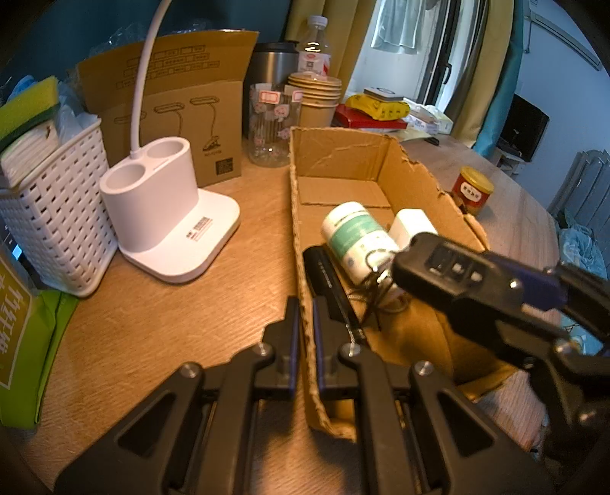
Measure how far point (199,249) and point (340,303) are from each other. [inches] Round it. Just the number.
4
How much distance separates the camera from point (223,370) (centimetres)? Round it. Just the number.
7
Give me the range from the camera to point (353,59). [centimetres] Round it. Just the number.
37
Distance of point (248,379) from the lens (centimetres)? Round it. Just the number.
6
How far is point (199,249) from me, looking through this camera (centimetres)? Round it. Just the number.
17
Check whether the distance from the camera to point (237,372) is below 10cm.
Yes.
